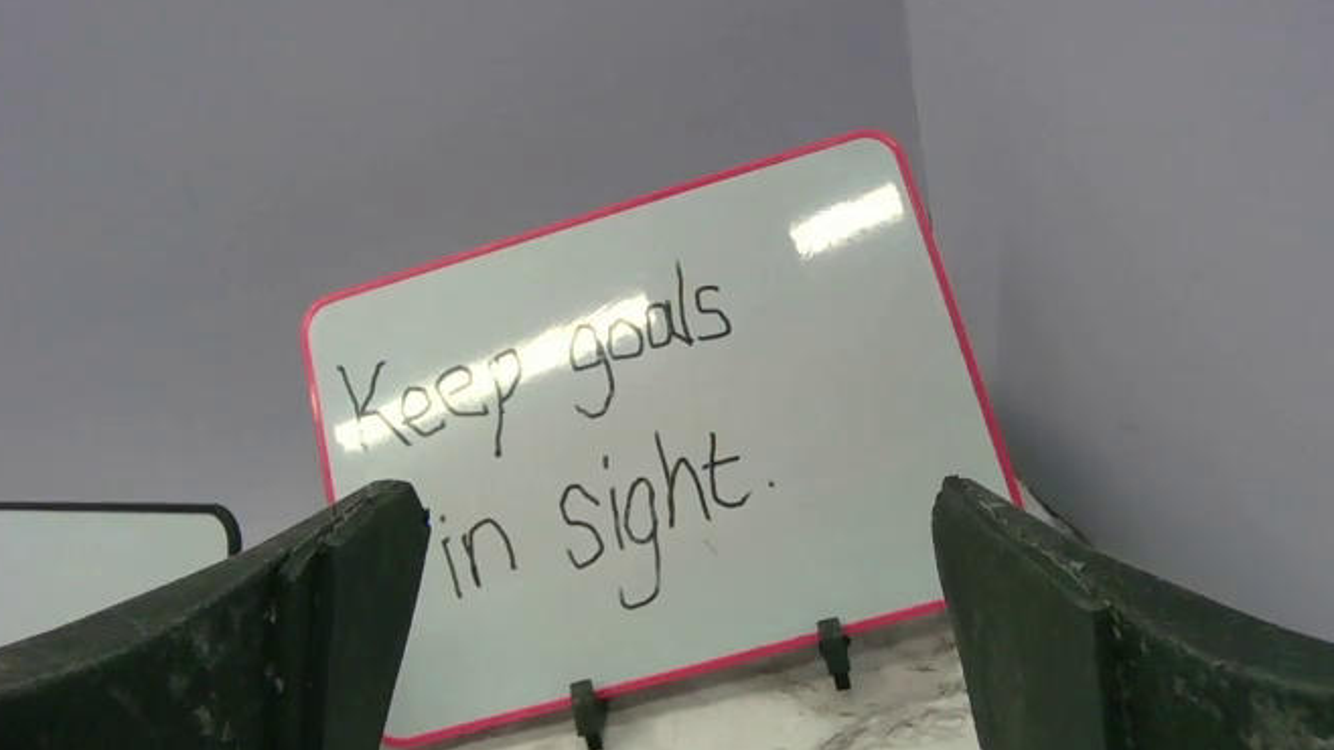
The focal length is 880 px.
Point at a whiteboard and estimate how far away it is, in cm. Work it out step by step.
Pixel: (661, 390)
Opposite edges: (592, 216), (715, 665)
Size in pixels = √((715 − 592)² + (665 − 216)²) = 466 px
Real size ≈ 29.4 cm
Depth = focal length × real size ÷ size in pixels = 880 × 29.4 ÷ 466 = 55.5 cm
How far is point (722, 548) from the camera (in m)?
0.53
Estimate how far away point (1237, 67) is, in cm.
37.2
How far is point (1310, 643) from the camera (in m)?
0.08
